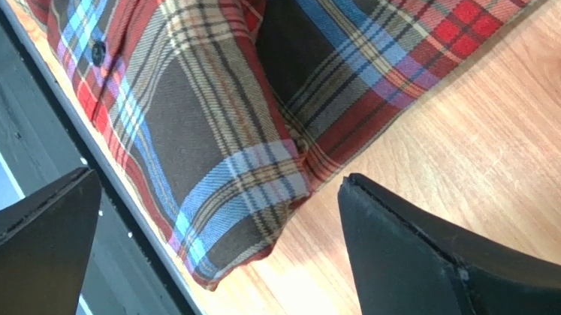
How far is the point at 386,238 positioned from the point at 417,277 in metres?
0.02

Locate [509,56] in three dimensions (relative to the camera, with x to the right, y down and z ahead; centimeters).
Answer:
(8.4, -3.8, 19.0)

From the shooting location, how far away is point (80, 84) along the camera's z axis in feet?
0.81

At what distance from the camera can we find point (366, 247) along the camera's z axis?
127 millimetres

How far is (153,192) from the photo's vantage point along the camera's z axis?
221mm

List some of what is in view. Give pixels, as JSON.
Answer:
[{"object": "shirt", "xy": [251, 28]}]

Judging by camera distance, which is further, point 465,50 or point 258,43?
point 258,43

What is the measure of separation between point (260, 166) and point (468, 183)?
8.8cm

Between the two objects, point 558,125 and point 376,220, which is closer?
point 376,220

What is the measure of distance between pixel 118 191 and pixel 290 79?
0.646 feet

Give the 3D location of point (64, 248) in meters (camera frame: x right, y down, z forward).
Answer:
(-0.054, 0.023, 0.117)

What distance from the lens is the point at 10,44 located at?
40.0 cm

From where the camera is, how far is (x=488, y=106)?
0.20 m

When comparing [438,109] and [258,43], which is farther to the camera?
[258,43]

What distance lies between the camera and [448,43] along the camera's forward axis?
0.19 metres

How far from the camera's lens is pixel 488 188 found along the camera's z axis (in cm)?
20.8

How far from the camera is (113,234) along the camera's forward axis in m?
0.38
